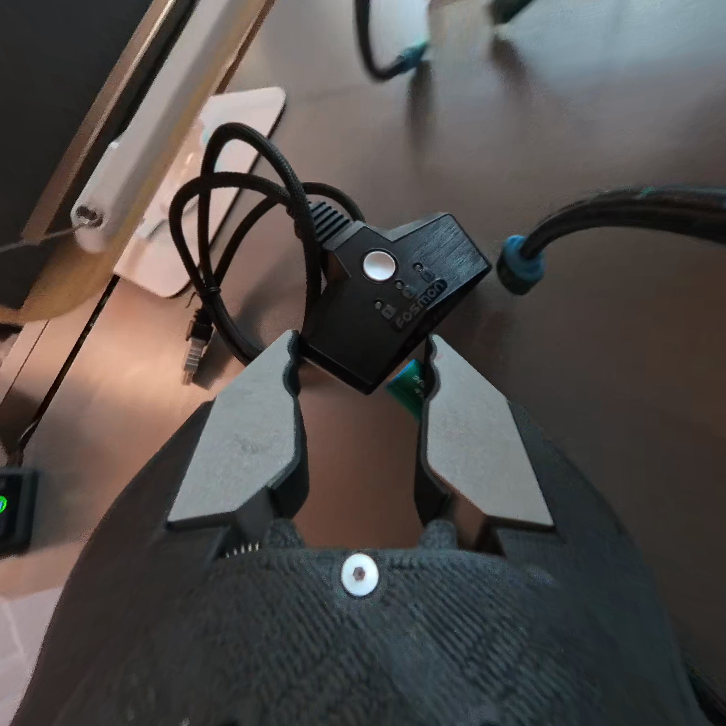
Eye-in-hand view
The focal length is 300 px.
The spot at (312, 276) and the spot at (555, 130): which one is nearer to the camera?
Of the spot at (312, 276) and the spot at (555, 130), nearest the camera position is the spot at (312, 276).
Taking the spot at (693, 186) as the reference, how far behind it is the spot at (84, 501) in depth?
The additional distance from the camera to the spot at (84, 501), beyond the spot at (693, 186), is 124 mm.
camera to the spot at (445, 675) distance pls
From where the picture was taken, the spot at (445, 675) is about 40 mm away.
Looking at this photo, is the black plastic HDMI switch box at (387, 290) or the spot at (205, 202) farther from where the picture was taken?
Seen from the camera, of the black plastic HDMI switch box at (387, 290) and the spot at (205, 202) the further one is the spot at (205, 202).
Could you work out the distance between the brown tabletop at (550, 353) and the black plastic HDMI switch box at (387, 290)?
distance from the brown tabletop at (550, 353) to the black plastic HDMI switch box at (387, 290) is roughly 80 mm
